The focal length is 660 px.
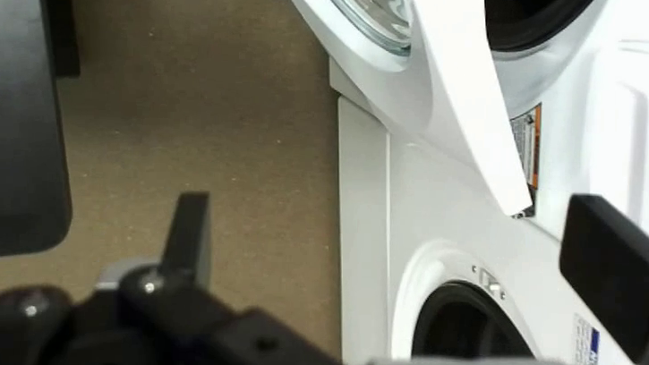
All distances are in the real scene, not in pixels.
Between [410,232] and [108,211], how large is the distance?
1.940ft

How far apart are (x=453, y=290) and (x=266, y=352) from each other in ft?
2.103

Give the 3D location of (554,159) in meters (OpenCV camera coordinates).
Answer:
(0.159, -0.017, 0.475)

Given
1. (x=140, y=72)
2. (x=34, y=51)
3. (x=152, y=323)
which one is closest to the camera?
(x=152, y=323)

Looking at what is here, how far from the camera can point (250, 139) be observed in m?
1.172

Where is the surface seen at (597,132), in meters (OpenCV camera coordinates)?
(0.161, -0.030, 0.407)

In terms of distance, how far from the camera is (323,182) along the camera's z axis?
1222 millimetres

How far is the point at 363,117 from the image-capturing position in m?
0.993

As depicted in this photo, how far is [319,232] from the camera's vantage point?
125.0 cm

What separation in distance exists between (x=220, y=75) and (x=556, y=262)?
74.8 centimetres

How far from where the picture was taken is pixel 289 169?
1.202 meters

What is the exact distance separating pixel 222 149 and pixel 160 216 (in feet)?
0.549

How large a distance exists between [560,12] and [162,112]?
79.1 centimetres

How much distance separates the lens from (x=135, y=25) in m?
1.064

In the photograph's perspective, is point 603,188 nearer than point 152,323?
No

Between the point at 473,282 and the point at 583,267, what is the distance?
517 mm

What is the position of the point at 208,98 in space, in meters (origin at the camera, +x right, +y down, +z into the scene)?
(-0.205, -0.147, 1.134)

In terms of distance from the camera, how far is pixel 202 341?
3.67 inches

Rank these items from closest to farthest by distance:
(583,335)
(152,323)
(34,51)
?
(152,323) < (34,51) < (583,335)

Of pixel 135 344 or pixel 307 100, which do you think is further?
pixel 307 100

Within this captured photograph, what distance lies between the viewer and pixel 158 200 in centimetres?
117.3

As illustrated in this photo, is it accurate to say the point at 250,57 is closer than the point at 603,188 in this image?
No

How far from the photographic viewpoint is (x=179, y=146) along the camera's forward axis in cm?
114.9
